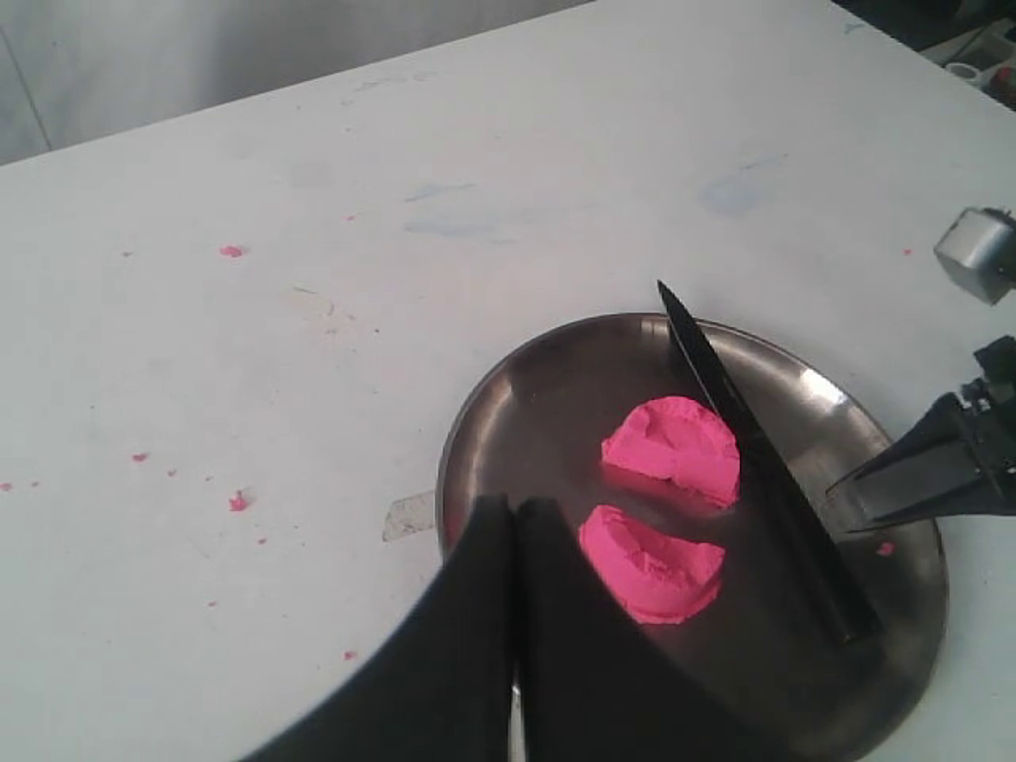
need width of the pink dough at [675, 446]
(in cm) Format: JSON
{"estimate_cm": 6.5}
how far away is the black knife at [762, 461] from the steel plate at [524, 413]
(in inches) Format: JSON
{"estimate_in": 5.3}
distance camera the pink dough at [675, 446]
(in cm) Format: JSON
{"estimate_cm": 42.6}
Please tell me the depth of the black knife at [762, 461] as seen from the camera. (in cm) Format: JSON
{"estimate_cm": 41.9}
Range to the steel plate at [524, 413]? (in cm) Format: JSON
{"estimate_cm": 46.0}
